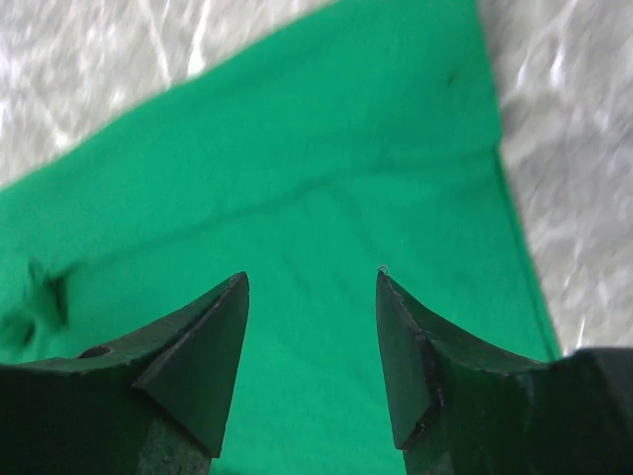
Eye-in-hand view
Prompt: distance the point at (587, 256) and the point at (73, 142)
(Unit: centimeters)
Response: ~37.9 centimeters

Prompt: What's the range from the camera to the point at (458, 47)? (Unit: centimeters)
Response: ~20.2 centimeters

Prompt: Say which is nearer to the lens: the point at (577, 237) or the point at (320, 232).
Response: the point at (577, 237)

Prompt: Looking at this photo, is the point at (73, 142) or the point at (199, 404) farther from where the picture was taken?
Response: the point at (73, 142)

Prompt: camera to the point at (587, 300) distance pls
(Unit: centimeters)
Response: ~21.1 centimeters

